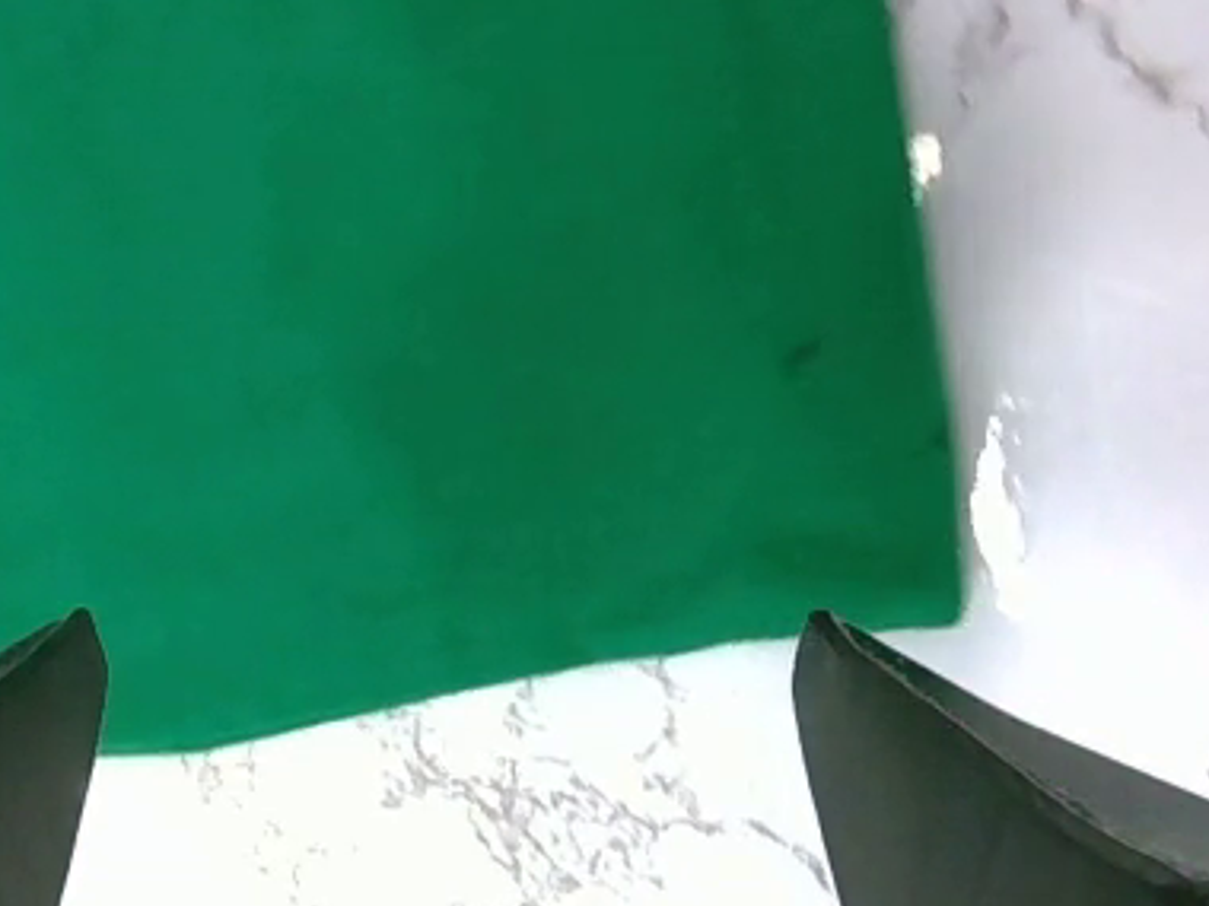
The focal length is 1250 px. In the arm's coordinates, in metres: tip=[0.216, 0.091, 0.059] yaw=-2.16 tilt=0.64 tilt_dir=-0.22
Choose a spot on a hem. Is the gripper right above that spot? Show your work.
Hem: at (497, 681)
Spot straight below the gripper: (522, 531)
Gap right in the image ≈ -0.005 m
Gap up in the image ≈ -0.027 m
Image right, in the arm's axes = (cos(yaw), sin(yaw)) = (cos(-2.16), sin(-2.16)) = (-0.556, -0.831)
Image up, in the arm's axes = (-sin(yaw), cos(yaw)) = (0.831, -0.556)
Move = gap right × image right + gap up × image up = -0.005 × (-0.556, -0.831) + (-0.027) × (0.831, -0.556) = (-0.020, 0.019) m
Target = tip + move = (0.216, 0.091) + (-0.020, 0.019) = (0.196, 0.110) m
Distance to move = √((-0.020)² + 0.019²) = 0.028 m
Lined up (within 0.02 m)? 0.028 ≥ 0.02, so no
